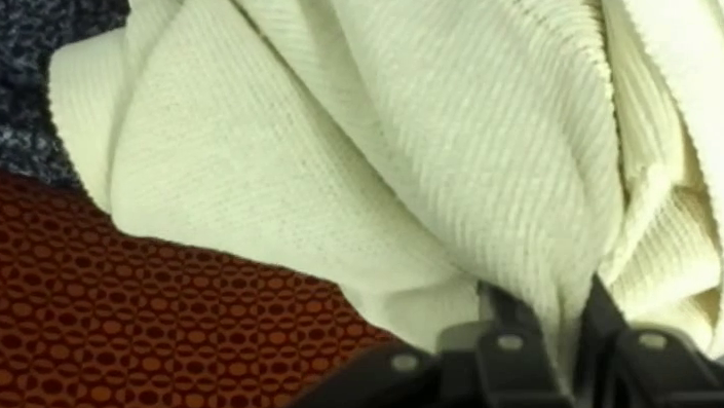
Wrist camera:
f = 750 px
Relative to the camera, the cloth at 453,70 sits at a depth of 15.6cm.
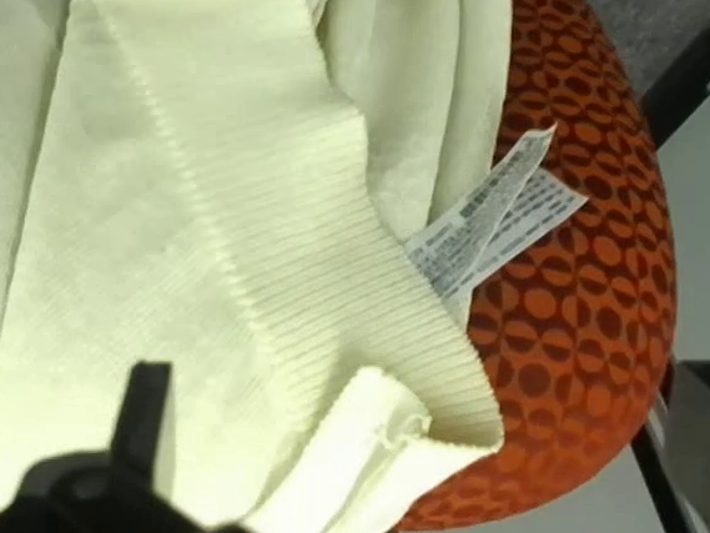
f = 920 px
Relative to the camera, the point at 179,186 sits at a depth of 29.5cm.
